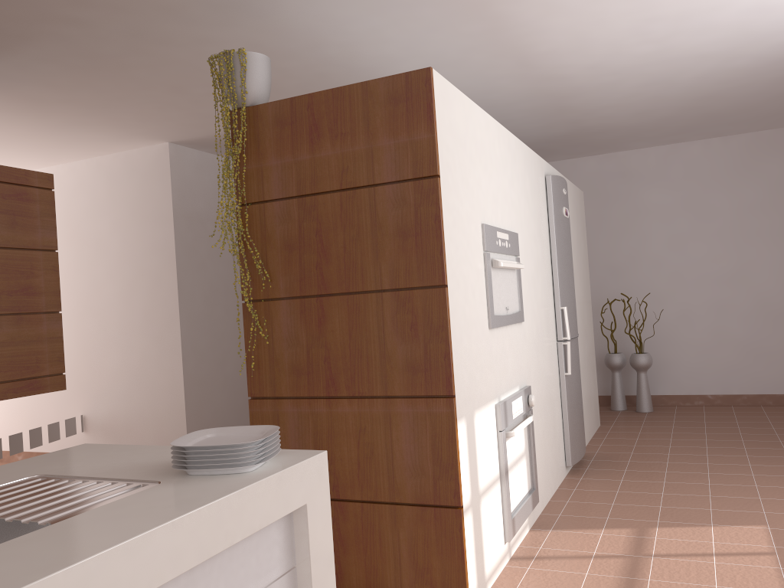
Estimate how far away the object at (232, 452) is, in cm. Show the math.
Opposite edges: (171, 462), (280, 449)
Real size ≈ 25.2 cm
Size in pixels = sqrt((280 - 171)^2 + (462 - 449)^2) = 110 px
Focal length ≈ 680 px
Distance = focal length * real size / size in pixels = 680 * 25.2 / 110 = 155.8 cm
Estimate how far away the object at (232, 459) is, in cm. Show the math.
Opposite edges: (172, 464), (277, 453)
Real size ≈ 24.4 cm
Size in pixels = sqrt((277 - 172)^2 + (464 - 453)^2) = 106 px
Distance = focal length * real size / size in pixels = 680 * 24.4 / 106 = 156.5 cm
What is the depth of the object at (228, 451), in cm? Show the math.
Opposite edges: (172, 459), (280, 446)
Real size ≈ 25.2 cm
Size in pixels = sqrt((280 - 172)^2 + (459 - 446)^2) = 109 px
Distance = focal length * real size / size in pixels = 680 * 25.2 / 109 = 157.2 cm
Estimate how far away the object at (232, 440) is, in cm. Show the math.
Opposite edges: (171, 443), (279, 435)
Real size ≈ 24.9 cm
Size in pixels = sqrt((279 - 171)^2 + (443 - 435)^2) = 108 px
Distance = focal length * real size / size in pixels = 680 * 24.9 / 108 = 156.8 cm
